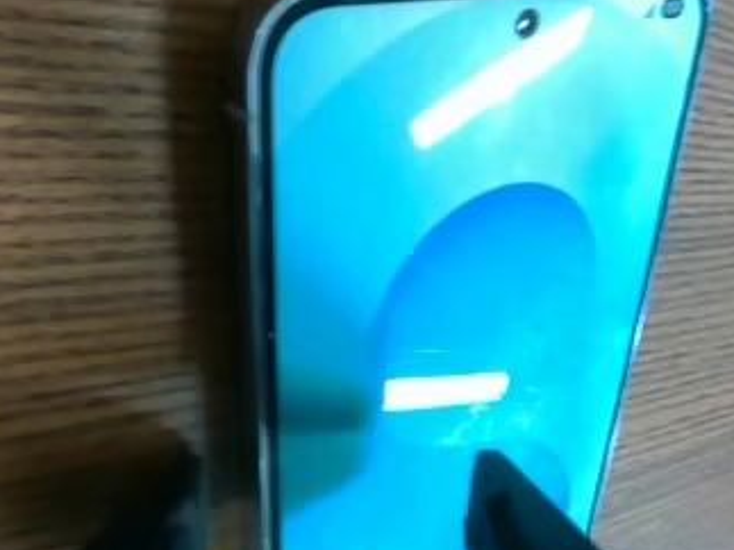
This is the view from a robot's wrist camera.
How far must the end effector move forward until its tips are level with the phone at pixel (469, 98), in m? ~0.01 meters
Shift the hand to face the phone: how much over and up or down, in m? 0.02 meters right and 0.05 meters up
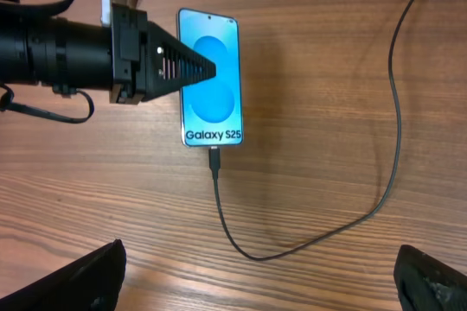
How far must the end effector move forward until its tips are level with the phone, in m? ~0.26 meters
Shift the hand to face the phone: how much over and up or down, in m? 0.06 meters left and 0.07 meters up
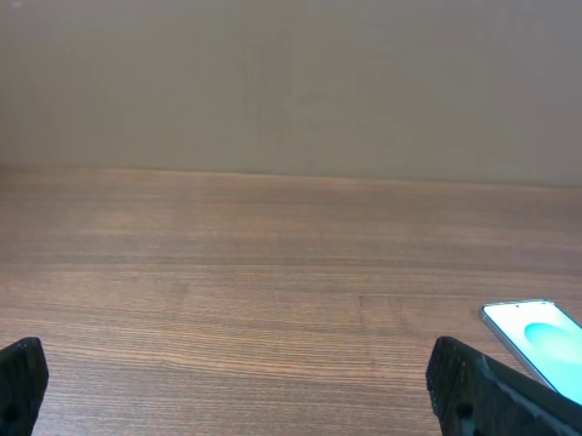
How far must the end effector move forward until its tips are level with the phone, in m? ~0.16 meters
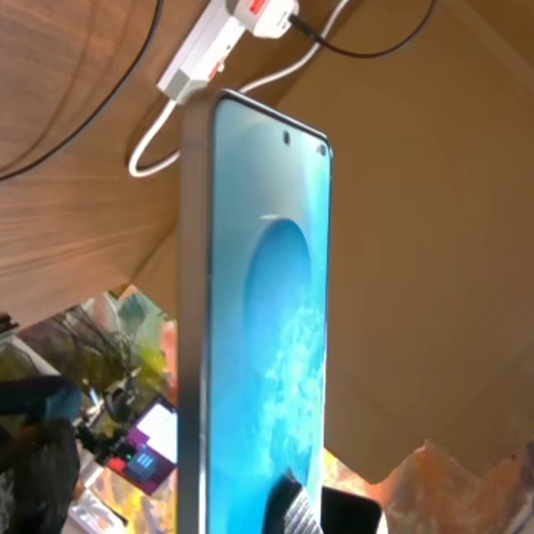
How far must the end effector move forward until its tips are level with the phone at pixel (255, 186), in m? ~0.04 meters
